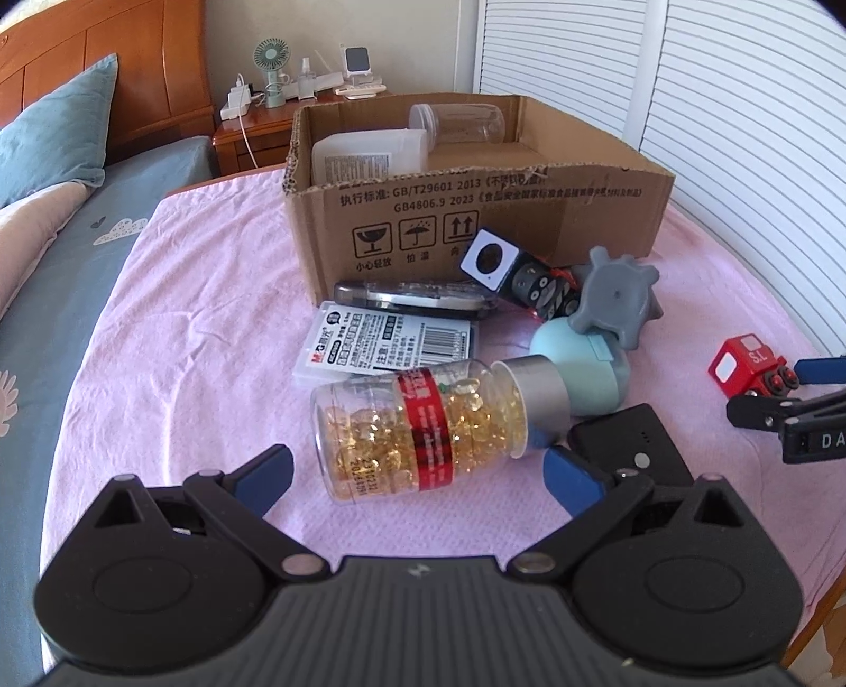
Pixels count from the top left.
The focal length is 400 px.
> Towing the capsule bottle at (417,428) and the white-faced cube at (488,259) away from the lens together, is the white-faced cube at (488,259) the trailing one?
no
> Someone says the white-faced cube at (488,259) is farther from the camera than the capsule bottle at (417,428). Are they right?
yes
